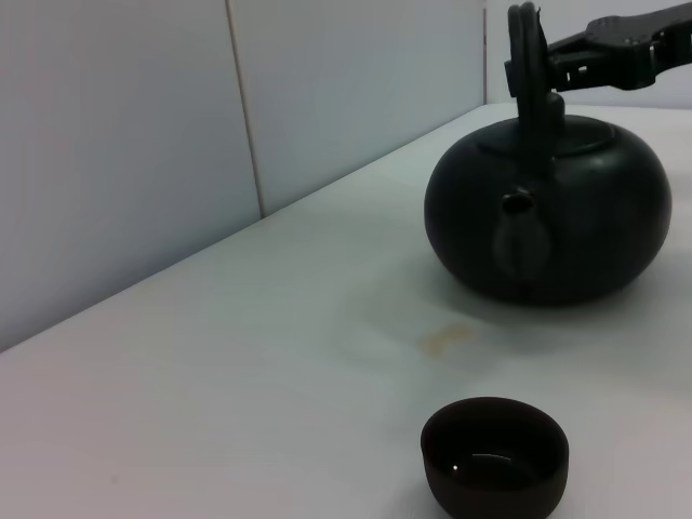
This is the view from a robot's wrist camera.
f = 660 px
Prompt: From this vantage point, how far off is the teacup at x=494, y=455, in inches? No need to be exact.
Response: 10 inches

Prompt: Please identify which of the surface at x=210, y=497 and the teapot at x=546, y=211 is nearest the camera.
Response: the surface at x=210, y=497

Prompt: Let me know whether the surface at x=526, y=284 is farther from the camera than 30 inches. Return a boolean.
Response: false

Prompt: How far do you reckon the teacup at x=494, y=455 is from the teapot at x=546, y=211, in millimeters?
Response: 126 millimeters

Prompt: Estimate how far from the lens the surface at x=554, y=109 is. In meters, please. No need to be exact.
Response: 0.33 meters

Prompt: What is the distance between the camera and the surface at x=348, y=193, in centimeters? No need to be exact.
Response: 58 centimeters

